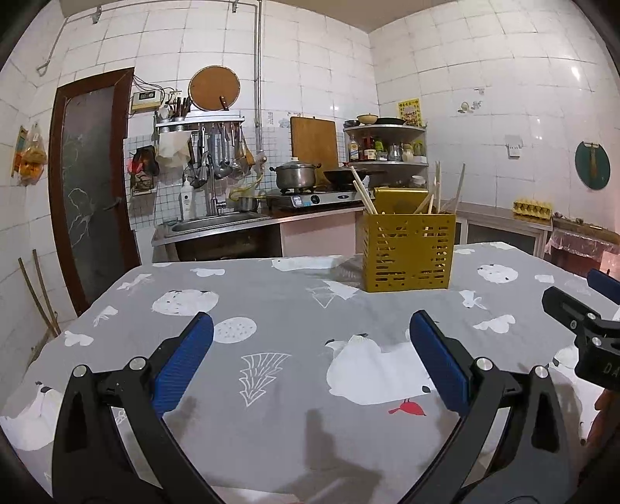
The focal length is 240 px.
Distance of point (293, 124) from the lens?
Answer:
About 5.5 ft
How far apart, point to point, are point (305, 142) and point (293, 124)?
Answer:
About 0.6 ft
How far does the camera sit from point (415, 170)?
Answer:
About 6.5 ft
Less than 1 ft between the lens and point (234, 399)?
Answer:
Yes
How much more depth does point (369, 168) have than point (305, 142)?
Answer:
About 1.0 ft
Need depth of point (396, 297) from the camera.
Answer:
About 1.2 ft
